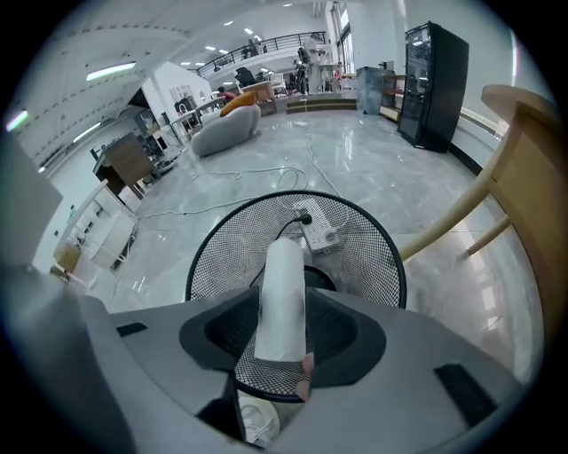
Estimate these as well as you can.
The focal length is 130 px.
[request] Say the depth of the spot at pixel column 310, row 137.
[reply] 104.7 cm
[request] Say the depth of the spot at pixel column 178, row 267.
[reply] 45.4 cm
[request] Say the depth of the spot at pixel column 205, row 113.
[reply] 276.5 cm
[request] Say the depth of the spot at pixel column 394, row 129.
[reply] 104.4 cm
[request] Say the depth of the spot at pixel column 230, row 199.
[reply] 66.5 cm
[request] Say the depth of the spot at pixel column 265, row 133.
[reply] 140.4 cm
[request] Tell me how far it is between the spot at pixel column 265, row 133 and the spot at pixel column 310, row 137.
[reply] 65.2 cm
